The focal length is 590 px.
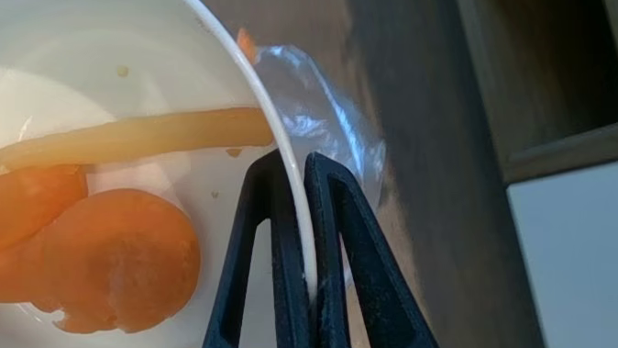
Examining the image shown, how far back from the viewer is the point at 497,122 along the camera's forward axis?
479 millimetres

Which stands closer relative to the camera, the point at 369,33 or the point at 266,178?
the point at 266,178

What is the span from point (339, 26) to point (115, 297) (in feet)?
1.73

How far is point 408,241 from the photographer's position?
1.934 ft

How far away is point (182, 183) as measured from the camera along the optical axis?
0.14 meters

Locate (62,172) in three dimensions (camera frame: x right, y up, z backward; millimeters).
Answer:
(-57, 0, -131)

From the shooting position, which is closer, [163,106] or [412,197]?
[163,106]

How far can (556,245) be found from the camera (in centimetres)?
44.7

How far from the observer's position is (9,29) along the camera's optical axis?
131mm

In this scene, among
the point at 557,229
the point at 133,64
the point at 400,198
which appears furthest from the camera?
the point at 400,198

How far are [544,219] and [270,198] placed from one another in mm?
391

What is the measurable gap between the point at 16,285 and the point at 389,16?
1.828 feet

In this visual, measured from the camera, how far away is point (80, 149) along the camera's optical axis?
13.0cm

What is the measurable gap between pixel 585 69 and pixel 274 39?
28.0 cm

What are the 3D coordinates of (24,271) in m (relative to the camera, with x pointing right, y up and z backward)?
(-0.066, -0.023, -0.131)

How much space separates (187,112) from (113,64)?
0.02 m

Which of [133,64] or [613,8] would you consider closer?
[133,64]

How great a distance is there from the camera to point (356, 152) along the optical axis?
0.27m

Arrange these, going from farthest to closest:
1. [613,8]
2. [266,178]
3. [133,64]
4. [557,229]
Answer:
[557,229]
[613,8]
[133,64]
[266,178]

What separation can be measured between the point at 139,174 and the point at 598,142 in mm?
331

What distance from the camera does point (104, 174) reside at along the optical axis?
0.14 meters

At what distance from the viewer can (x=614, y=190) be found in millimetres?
380

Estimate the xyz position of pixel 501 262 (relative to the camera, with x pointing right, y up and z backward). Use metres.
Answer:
(0.191, -0.089, -0.610)
